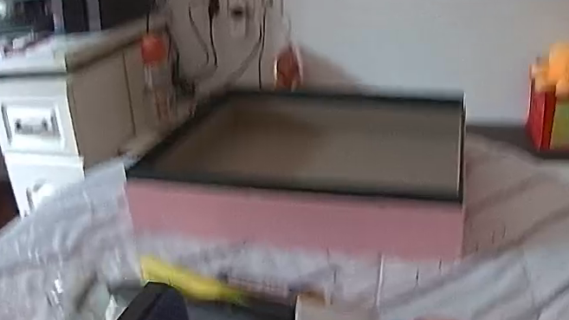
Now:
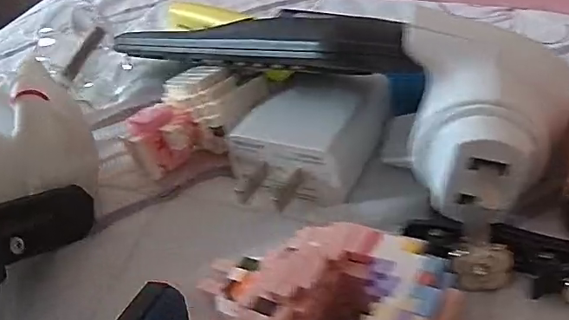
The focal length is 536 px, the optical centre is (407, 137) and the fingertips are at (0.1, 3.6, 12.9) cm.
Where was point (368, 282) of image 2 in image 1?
out of view
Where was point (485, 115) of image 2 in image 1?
out of view
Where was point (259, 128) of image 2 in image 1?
out of view
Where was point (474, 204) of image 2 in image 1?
out of view
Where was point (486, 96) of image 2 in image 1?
out of view
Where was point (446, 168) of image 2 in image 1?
out of view
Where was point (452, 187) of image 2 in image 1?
out of view
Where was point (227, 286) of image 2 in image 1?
out of view
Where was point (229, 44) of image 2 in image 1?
[190, 313]
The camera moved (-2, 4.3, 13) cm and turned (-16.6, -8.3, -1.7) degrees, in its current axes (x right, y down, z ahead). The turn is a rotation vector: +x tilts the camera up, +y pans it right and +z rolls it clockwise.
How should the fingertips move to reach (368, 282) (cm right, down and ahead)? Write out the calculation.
Same point in image 1: out of view, so can't triangulate
Depth by eye ≈ 12.0 cm
Right of the camera = (x - centre x) × depth / focal length = (368 - 407) × 12.0 / 536 = -0.9 cm
Down from the camera = (y - centre y) × depth / focal length = (282 - 137) × 12.0 / 536 = 3.2 cm
From the fingertips = (right, down, depth) - fingertips = (-0.9, 3.2, 12.0) - (0.1, 3.6, 12.9) = (-1.0, -0.4, -0.9) cm
Would closing now pinch that exact spot? yes
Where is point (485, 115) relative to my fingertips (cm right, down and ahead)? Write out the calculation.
Same point in image 1: out of view, so can't triangulate
Depth by eye ≈ 13.8 cm
Right of the camera = (x - centre x) × depth / focal length = (485 - 407) × 13.8 / 536 = 2.0 cm
Down from the camera = (y - centre y) × depth / focal length = (115 - 137) × 13.8 / 536 = -0.6 cm
From the fingertips = (right, down, depth) - fingertips = (2.0, -0.6, 13.8) - (0.1, 3.6, 12.9) = (1.9, -4.2, 0.9) cm
Would closing now pinch that exact spot? no
